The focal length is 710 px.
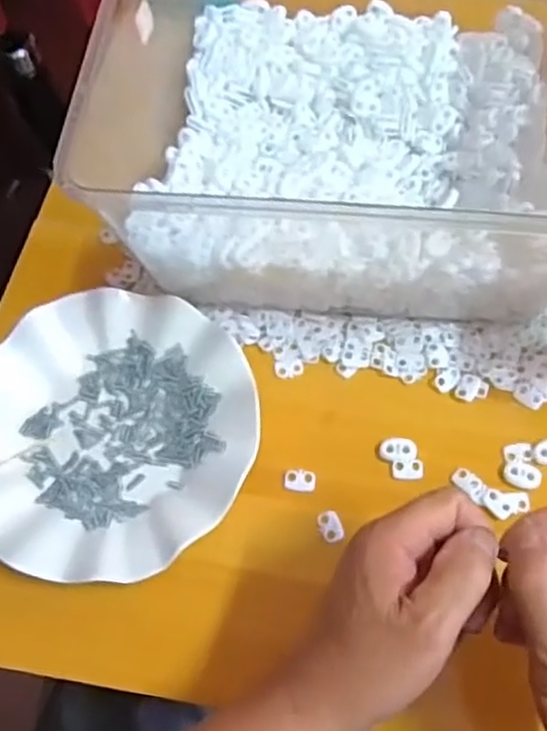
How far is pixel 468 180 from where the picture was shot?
0.498m

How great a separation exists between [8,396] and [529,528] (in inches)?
12.70

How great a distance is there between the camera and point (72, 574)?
1.320ft

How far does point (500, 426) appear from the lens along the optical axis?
1.446 feet

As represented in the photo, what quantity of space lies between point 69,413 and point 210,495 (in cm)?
11.2

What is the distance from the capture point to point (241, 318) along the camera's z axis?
487 mm

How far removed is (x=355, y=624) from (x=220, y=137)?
1.199 feet

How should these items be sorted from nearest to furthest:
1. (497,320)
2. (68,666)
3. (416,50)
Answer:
(68,666) → (497,320) → (416,50)

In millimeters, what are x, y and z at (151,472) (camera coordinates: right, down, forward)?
(-74, 66, 443)

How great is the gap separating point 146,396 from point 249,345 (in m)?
0.075

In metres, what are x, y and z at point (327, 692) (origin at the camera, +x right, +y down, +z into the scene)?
(0.023, 0.142, 0.302)

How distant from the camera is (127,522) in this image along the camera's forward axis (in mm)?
425

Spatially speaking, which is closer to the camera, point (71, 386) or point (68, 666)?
point (68, 666)

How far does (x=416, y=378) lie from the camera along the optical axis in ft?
1.504

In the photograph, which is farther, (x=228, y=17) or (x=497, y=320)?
(x=228, y=17)

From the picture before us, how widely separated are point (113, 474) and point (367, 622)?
8.11 inches

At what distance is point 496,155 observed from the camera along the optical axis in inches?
19.47

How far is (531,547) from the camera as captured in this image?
12.02 inches

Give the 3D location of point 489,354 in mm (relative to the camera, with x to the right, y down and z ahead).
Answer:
(142, -8, 457)

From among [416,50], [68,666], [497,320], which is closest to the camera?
[68,666]

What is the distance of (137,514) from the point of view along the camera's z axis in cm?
42.8

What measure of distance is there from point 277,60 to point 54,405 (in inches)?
11.82

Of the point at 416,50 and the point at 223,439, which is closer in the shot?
the point at 223,439
